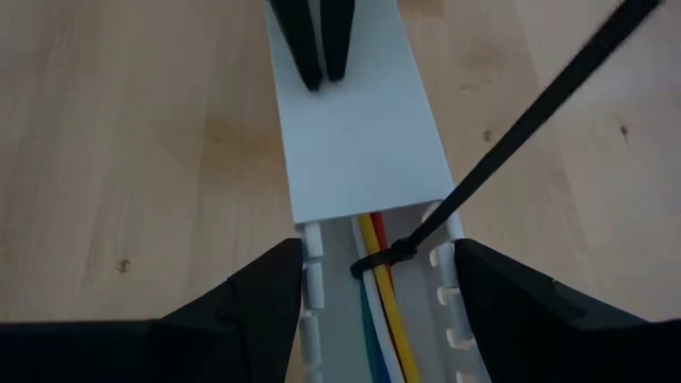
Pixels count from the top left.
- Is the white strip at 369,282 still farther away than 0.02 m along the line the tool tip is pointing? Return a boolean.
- False
